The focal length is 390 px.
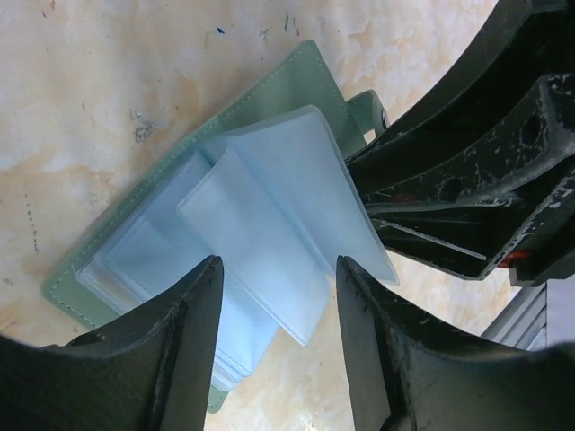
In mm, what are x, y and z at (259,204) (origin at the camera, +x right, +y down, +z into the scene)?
(-12, -5, 162)

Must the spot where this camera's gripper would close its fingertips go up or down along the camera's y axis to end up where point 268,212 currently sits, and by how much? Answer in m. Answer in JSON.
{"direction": "up", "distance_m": 0.021}

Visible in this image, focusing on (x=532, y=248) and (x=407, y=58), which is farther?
(x=407, y=58)

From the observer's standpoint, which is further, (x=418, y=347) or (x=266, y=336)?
(x=266, y=336)

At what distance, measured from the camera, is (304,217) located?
0.555ft

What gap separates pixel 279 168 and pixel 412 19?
207mm

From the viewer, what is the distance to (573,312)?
0.554m

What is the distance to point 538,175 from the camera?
10.9 centimetres

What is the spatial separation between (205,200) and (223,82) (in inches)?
2.74

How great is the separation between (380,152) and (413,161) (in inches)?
0.56

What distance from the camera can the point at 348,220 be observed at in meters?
0.162

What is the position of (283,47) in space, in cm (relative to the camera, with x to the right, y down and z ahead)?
(-0.2, -9.0, 20.7)

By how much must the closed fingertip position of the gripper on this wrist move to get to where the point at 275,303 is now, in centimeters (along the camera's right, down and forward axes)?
(-0.2, 2.1, 2.8)

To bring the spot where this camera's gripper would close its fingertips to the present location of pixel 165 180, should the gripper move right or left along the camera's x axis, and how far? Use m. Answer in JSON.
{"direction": "left", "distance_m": 0.047}

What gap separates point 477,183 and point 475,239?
4.7 centimetres

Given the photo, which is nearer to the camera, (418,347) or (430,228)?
(418,347)

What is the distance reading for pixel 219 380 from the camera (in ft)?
0.583

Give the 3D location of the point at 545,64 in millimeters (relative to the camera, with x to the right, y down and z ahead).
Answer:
(78, -46, 117)

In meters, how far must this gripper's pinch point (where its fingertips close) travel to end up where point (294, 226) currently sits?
0.030

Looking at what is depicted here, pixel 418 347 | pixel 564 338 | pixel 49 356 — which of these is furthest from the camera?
pixel 564 338

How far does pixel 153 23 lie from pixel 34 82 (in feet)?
0.176

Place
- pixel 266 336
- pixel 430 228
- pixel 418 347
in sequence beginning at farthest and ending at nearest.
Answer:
pixel 266 336, pixel 430 228, pixel 418 347

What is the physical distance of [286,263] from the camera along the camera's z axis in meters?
0.177

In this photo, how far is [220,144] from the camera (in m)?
0.158

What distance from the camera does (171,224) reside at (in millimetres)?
159

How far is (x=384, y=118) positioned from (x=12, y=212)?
0.543ft

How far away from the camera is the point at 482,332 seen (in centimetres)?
42.2
